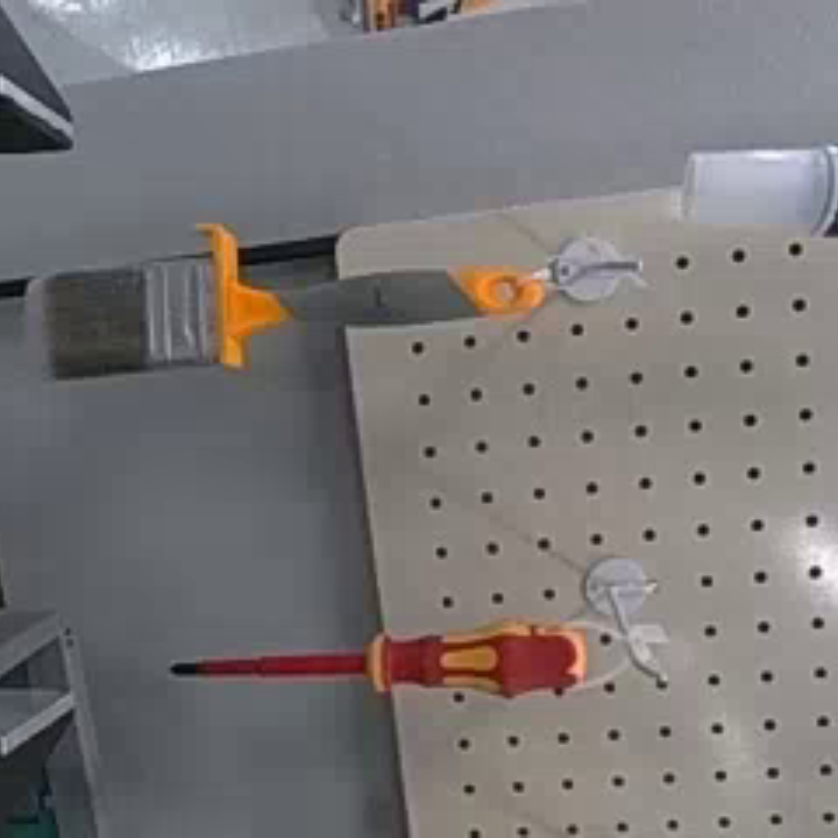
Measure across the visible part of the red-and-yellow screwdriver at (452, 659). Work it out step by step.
Actual size: about 15.8 cm
Opposite edges: (253, 659), (584, 659)
Size in pixels = 584 - 253 = 331 px
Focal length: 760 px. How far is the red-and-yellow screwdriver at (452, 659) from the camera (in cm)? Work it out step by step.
Depth = focal length * actual size / size in pixels = 760 * 15.8 / 331 = 36.3 cm
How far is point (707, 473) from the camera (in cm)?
41.1
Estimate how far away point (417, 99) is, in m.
0.432
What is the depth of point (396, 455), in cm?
42.8
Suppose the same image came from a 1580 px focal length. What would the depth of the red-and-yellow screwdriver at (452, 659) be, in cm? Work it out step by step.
Depth = focal length * actual size / size in pixels = 1580 * 15.8 / 331 = 75.4 cm
